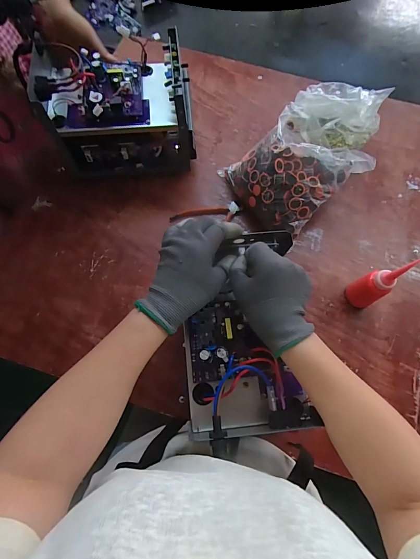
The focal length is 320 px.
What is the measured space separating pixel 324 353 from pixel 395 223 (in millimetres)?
428

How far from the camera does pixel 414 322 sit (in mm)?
557

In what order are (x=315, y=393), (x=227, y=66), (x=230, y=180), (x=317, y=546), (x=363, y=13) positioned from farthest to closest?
(x=363, y=13) → (x=227, y=66) → (x=230, y=180) → (x=315, y=393) → (x=317, y=546)

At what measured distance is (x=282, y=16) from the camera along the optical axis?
0.870 metres

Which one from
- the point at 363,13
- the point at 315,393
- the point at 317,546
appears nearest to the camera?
the point at 317,546

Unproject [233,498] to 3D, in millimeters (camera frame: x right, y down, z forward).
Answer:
(17, 154, 222)

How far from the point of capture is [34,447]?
26.4 centimetres

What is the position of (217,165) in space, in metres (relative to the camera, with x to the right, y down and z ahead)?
(0.015, -0.240, 0.663)

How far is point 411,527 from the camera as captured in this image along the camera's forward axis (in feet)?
0.863

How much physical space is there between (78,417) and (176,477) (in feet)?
0.351

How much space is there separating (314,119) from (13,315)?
62.7 cm

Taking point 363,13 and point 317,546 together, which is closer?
point 317,546

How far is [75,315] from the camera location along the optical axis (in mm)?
549

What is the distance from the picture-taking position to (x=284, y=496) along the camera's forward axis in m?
0.225

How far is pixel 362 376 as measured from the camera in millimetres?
524

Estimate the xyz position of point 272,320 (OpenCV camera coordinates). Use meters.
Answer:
(0.067, 0.044, 0.338)

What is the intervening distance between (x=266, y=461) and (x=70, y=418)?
0.245 m

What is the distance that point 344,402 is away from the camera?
310 millimetres

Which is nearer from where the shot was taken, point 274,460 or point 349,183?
point 274,460

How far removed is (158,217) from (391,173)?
0.492 meters

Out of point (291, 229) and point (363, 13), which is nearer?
point (291, 229)

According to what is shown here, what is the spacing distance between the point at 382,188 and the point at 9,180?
2.557ft

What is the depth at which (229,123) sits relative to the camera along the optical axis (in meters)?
0.701
